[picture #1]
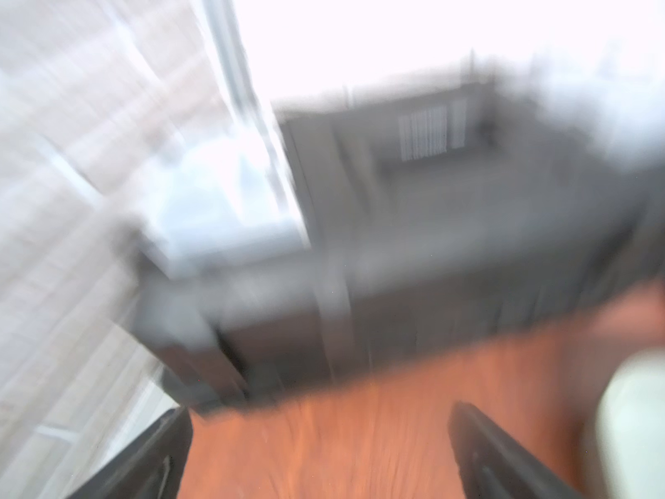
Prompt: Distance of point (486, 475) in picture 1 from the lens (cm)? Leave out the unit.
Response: 7.7

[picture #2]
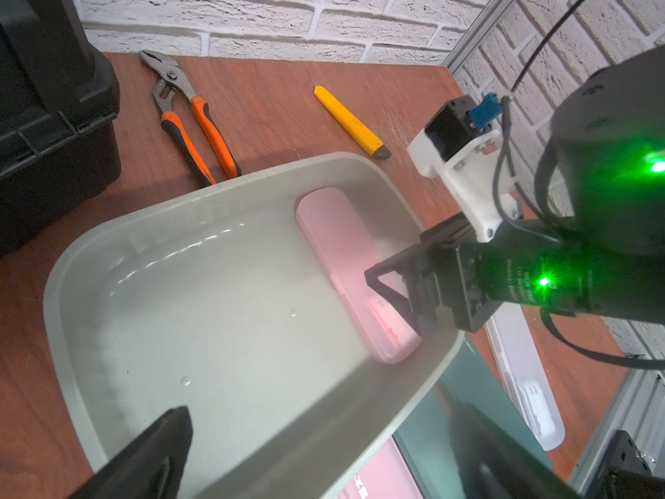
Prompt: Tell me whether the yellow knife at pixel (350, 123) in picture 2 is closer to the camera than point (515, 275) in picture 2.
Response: no

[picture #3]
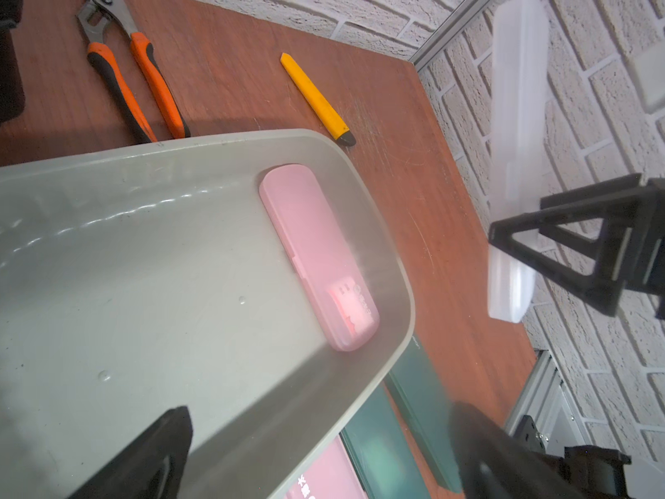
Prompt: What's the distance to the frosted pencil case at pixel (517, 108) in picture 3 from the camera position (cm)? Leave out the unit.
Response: 19.3

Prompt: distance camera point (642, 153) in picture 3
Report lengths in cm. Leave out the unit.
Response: 49.7

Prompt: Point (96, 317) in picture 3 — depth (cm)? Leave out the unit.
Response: 20.4

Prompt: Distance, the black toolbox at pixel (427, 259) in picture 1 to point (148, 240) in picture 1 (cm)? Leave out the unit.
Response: 16.2

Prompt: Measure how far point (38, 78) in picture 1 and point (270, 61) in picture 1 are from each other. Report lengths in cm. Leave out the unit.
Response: 25.7

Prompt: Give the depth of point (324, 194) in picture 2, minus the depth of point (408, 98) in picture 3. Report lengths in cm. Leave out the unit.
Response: -26.9

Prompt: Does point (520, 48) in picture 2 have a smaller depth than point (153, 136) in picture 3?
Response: no

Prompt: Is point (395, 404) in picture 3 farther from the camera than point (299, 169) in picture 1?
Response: yes

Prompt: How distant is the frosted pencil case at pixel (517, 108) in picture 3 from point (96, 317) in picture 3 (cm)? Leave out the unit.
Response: 33.2

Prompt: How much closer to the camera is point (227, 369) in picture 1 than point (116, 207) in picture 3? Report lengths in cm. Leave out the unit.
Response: 6.7

